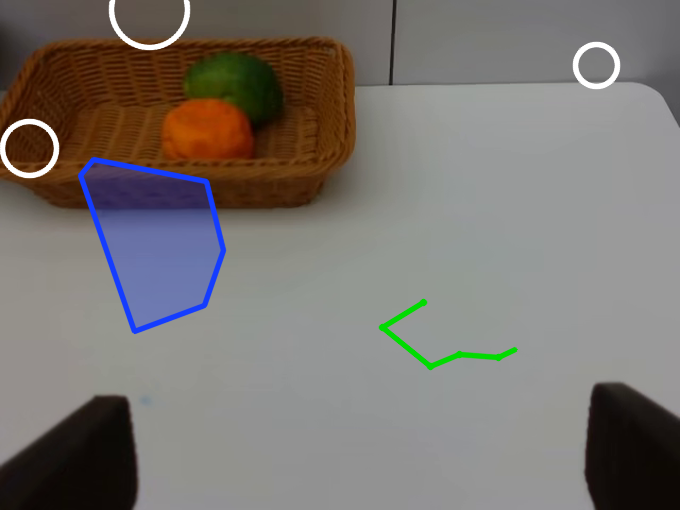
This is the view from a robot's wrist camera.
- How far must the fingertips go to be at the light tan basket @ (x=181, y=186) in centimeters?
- 43.3 cm.
